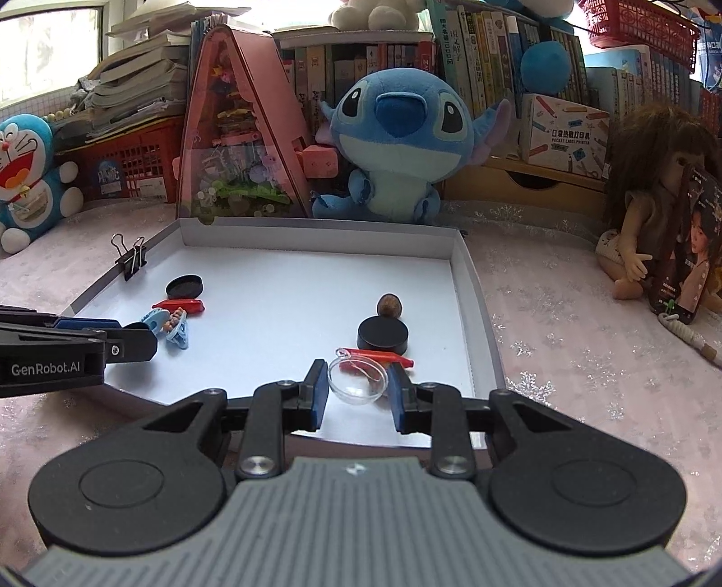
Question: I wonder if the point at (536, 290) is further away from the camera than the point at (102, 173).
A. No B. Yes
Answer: A

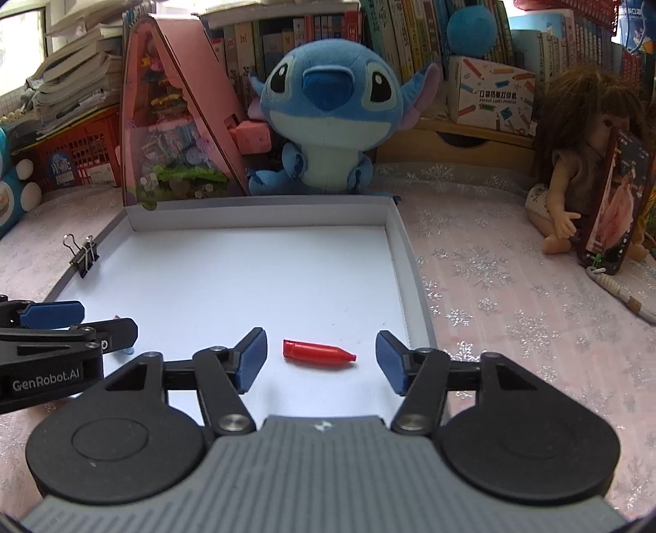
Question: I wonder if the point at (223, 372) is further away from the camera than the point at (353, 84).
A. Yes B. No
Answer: B

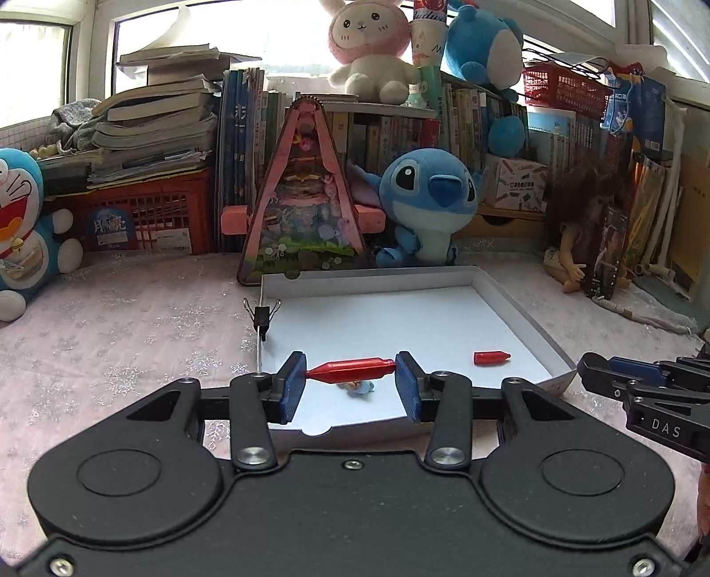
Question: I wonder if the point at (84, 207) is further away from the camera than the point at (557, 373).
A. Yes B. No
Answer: A

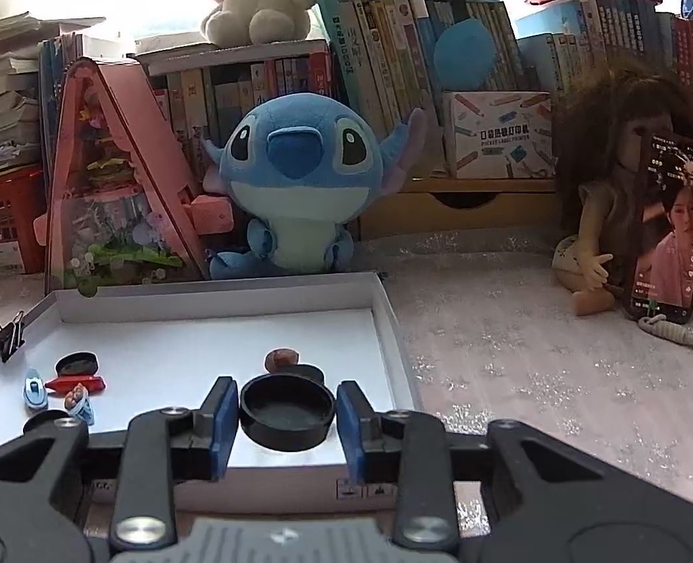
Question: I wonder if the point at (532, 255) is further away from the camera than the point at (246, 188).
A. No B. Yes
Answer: B

